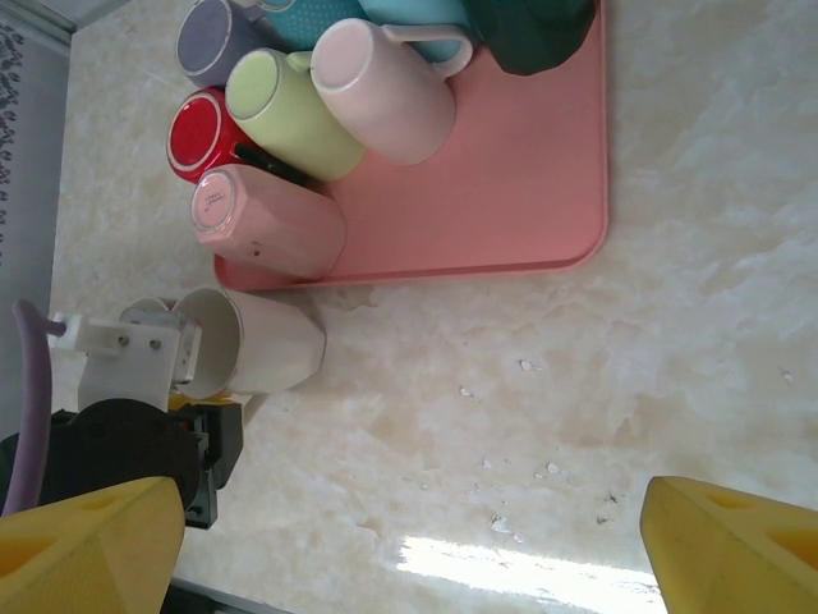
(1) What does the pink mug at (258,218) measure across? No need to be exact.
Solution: 70 millimeters, roughly.
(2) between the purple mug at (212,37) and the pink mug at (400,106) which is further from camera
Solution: The farther one is the purple mug.
